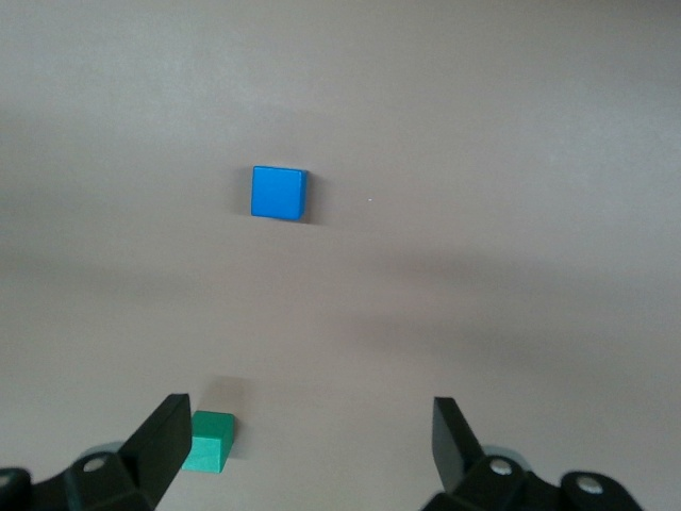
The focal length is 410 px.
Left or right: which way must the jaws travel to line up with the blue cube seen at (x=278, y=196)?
left
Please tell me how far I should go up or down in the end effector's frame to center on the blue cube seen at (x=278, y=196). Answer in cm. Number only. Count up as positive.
9.1
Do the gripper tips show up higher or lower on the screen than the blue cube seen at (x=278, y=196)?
lower
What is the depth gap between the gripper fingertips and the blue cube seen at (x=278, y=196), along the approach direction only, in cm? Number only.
26.1
